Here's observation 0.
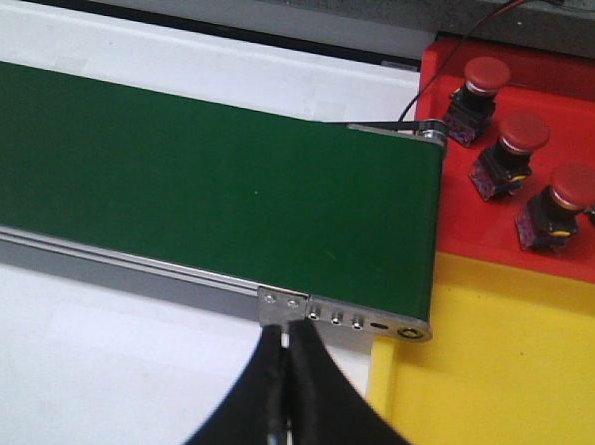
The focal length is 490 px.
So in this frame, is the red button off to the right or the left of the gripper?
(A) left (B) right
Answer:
B
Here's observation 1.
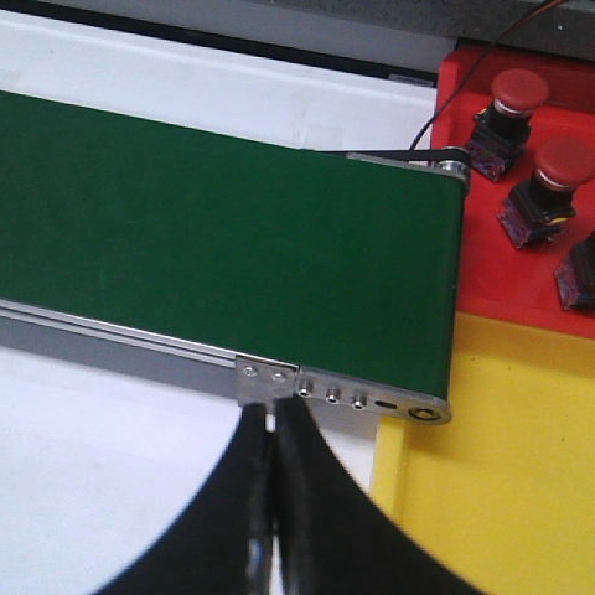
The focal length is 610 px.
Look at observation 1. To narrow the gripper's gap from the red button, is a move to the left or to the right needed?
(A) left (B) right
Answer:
B
